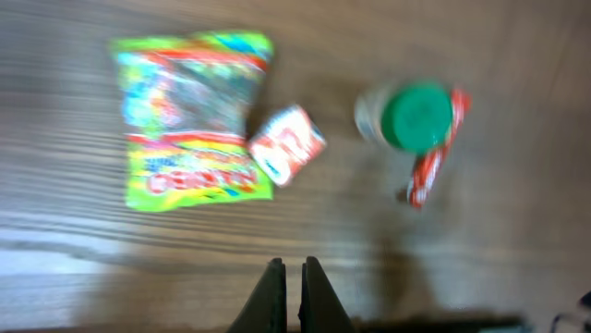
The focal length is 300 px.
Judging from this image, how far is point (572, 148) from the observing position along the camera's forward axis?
1.495ft

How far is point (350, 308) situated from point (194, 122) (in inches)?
12.50

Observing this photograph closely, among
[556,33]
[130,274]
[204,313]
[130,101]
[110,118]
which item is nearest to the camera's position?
[130,101]

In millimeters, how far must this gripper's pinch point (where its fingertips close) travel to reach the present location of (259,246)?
274

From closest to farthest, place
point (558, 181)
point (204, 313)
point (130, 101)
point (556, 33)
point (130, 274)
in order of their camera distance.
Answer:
point (130, 101)
point (130, 274)
point (204, 313)
point (556, 33)
point (558, 181)

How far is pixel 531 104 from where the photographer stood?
0.420m

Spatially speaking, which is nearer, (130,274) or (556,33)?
(130,274)

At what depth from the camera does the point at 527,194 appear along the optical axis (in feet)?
1.477

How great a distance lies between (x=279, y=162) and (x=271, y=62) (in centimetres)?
10.8

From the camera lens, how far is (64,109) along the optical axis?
282mm

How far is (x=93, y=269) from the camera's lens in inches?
12.47

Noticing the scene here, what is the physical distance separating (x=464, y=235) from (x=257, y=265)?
30.1 centimetres

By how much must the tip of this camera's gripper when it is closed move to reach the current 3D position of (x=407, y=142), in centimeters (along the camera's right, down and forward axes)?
(10.7, -5.7, 18.9)

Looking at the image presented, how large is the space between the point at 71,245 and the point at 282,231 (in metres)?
0.222

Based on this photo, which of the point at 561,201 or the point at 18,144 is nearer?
the point at 18,144

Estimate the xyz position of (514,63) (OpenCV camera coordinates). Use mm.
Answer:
(294, -139, 399)

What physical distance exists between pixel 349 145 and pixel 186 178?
0.617 ft

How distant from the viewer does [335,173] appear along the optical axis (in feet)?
1.194

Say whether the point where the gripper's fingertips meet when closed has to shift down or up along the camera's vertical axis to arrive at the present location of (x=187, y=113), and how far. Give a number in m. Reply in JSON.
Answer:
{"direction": "up", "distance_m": 0.083}

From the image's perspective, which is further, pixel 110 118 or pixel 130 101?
pixel 110 118

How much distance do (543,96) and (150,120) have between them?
51.0cm

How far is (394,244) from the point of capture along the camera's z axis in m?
0.407

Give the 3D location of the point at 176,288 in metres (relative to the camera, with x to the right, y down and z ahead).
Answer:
(-0.138, 0.139, 0.343)

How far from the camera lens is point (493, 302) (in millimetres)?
478

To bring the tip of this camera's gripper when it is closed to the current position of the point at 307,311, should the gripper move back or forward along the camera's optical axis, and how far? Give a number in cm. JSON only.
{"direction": "back", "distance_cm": 3.1}

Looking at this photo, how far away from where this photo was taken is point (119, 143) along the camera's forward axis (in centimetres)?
30.0

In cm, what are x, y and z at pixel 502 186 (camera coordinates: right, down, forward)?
(30.2, 2.8, 43.4)
